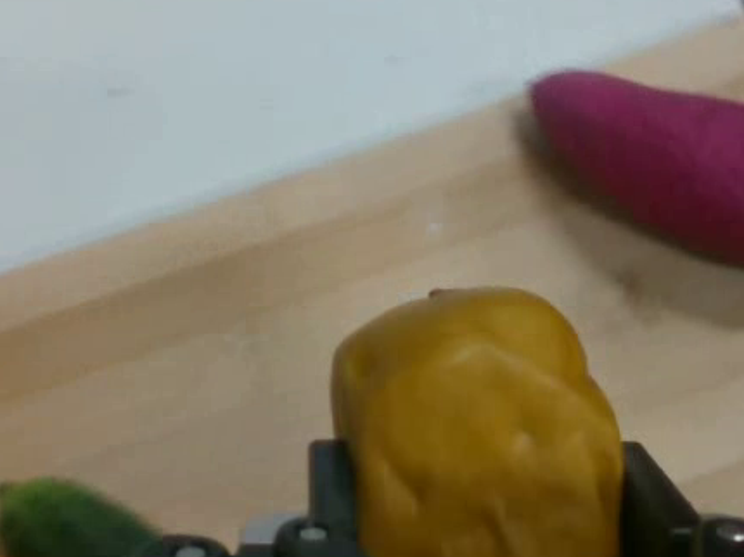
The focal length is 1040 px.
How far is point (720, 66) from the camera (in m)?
0.370
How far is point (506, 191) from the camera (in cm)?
35.8
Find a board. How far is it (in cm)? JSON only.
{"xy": [198, 341], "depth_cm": 34.6}
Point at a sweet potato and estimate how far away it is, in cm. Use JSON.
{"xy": [699, 173], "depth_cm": 31.2}
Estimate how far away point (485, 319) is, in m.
0.173
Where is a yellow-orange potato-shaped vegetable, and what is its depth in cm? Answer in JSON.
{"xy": [483, 462], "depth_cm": 15.9}
